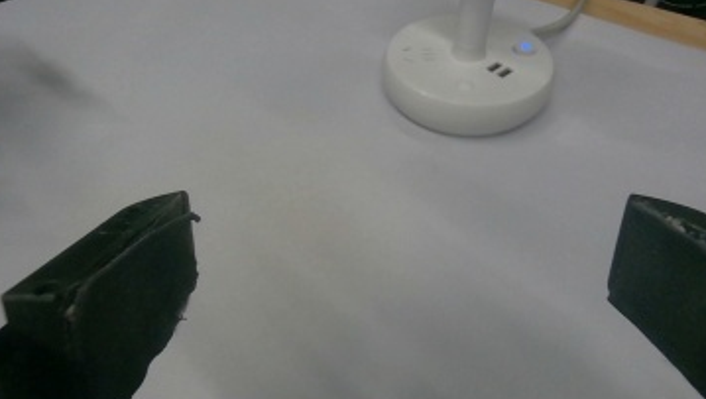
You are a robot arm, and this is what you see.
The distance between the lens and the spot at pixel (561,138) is 27.8 centimeters.
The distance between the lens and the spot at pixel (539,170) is 26.1 centimeters.
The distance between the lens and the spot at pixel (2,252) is 23.7 centimeters.
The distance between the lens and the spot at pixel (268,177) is 26.6 centimeters.
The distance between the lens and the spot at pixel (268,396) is 18.5 centimeters.
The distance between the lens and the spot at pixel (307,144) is 28.3 centimeters.
